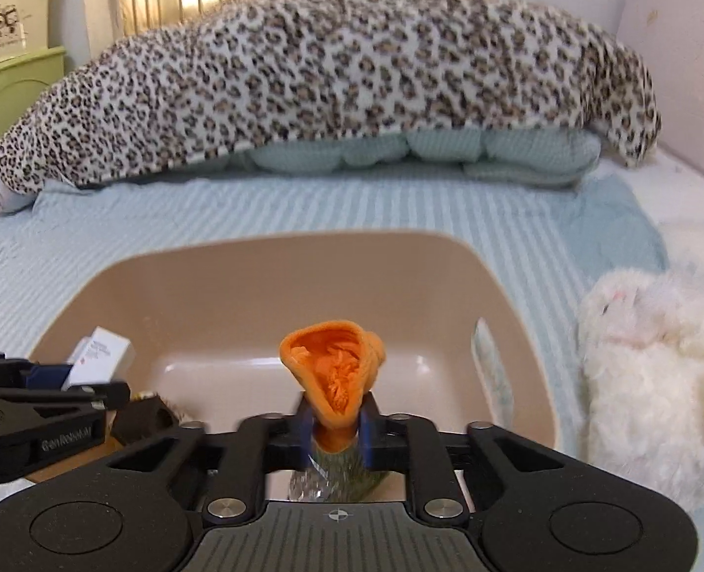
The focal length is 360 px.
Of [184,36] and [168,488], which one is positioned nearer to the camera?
[168,488]

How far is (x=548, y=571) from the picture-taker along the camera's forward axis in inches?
1.41

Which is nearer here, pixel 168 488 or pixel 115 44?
pixel 168 488

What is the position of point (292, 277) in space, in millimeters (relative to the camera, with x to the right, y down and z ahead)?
(-46, -6, 284)

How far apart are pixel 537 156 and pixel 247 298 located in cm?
57.3

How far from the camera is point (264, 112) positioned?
58.3 cm

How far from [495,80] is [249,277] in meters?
0.510

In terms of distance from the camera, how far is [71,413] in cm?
11.7

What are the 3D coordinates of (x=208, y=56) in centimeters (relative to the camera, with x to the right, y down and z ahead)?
(-25.1, -42.3, 54.0)

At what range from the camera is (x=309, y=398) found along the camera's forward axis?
122 mm

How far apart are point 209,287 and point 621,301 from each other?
345 mm

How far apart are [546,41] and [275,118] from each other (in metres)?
0.492

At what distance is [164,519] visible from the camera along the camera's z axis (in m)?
0.047

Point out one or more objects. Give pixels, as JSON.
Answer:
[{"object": "white plush toy", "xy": [654, 365]}]

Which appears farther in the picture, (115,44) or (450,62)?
(115,44)

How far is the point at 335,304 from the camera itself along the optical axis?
29.6cm

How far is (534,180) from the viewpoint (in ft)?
2.086

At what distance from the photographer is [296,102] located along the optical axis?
0.565 metres
